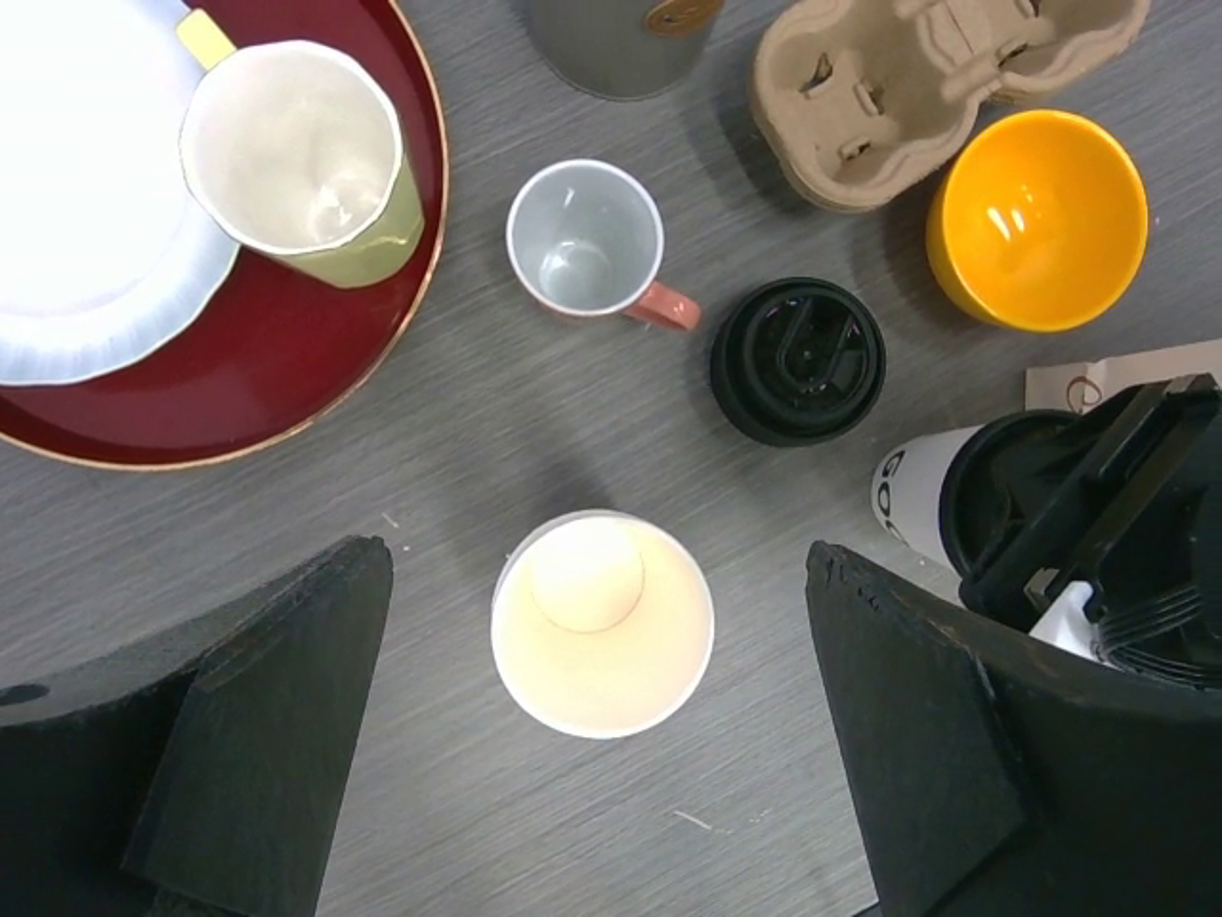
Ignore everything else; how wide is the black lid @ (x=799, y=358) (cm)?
Best guess: 9.0 cm.
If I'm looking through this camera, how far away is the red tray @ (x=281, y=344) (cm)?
39.6 cm from the camera.
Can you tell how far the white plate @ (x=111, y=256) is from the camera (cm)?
Somewhere near 37.0 cm.
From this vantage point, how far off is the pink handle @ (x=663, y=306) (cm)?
35.2 cm.
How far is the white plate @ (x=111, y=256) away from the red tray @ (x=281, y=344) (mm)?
Just about 88 mm.
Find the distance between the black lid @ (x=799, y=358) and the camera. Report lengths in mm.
388 mm from the camera.
